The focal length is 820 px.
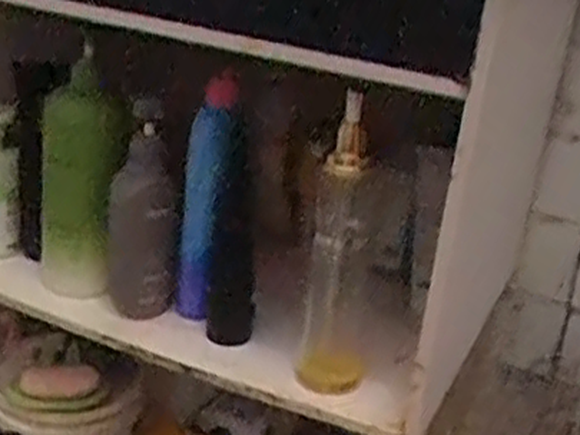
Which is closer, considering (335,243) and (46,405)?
(335,243)

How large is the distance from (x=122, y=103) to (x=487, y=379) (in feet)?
2.099

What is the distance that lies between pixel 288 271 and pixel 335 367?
0.322 ft

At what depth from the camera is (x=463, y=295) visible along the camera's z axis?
3.555 feet

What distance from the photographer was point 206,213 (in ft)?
2.652

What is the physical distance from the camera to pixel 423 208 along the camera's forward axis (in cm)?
80.4

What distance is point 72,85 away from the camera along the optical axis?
2.689ft

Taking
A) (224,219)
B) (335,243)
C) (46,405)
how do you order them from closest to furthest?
(335,243), (224,219), (46,405)

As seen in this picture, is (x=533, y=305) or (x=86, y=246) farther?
(x=533, y=305)

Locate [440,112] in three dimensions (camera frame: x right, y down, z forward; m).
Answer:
(0.134, -0.094, 0.729)

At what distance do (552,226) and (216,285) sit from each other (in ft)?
1.539

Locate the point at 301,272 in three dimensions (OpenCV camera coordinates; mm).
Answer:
(10, 50, 749)

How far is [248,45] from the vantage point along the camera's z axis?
2.192 ft

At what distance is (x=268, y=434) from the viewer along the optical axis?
3.744 feet

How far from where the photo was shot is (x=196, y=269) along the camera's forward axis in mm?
826

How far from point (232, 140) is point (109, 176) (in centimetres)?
14.4

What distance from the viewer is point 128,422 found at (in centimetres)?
104.1

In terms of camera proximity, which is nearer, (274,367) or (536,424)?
(274,367)

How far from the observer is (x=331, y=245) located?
0.713m

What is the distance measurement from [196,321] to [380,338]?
185 millimetres

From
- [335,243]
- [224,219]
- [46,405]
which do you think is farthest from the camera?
[46,405]

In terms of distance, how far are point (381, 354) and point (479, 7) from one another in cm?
37.7

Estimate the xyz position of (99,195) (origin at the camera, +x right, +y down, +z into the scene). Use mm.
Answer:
(-193, -22, 836)
